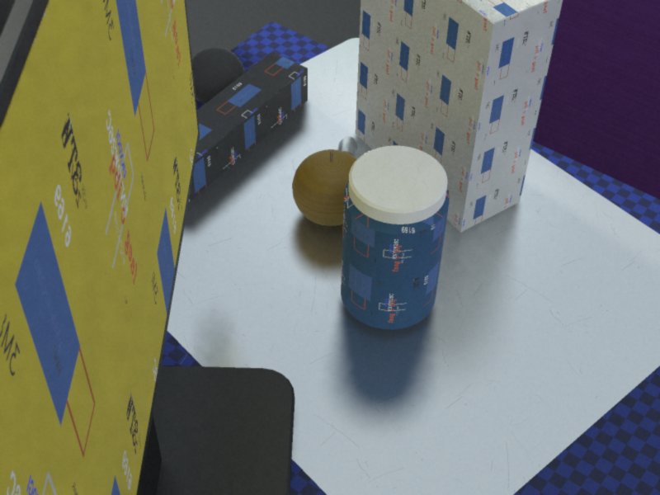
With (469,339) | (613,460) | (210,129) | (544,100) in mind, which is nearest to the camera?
(613,460)

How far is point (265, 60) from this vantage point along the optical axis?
97.4 cm

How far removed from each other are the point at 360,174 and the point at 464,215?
16.5 centimetres

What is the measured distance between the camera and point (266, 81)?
95.2 centimetres

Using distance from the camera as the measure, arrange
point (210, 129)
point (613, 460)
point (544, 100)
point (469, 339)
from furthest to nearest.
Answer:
point (544, 100) → point (210, 129) → point (469, 339) → point (613, 460)

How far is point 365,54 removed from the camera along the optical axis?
0.887m

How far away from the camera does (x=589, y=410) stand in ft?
2.471

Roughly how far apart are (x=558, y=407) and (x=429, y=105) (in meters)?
0.265

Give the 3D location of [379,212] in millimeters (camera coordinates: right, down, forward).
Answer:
(35, -25, 709)

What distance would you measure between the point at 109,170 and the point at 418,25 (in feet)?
1.291

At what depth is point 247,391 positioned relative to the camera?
748 mm

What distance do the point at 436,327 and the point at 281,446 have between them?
16.7 centimetres

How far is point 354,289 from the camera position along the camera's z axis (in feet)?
2.560

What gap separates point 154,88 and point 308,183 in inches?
10.65

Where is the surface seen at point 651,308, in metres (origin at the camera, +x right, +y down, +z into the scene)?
(0.261, 0.050, 0.821)

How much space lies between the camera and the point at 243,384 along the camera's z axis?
752 millimetres

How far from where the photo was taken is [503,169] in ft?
2.797

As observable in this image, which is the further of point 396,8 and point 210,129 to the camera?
point 210,129

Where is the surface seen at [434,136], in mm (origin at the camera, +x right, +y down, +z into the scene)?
(88, -93, 848)

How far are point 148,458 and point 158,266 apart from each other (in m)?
0.131

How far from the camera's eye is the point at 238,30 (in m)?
2.627

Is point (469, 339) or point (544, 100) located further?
point (544, 100)
